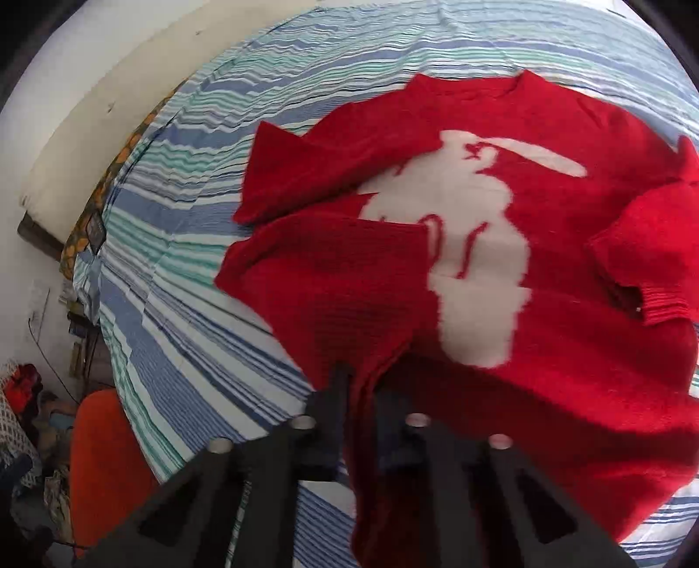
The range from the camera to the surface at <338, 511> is 12.2cm.
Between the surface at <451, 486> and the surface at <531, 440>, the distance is 7.9cm.
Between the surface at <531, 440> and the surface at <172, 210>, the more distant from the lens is the surface at <172, 210>.
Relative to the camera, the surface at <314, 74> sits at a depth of 42.2cm.
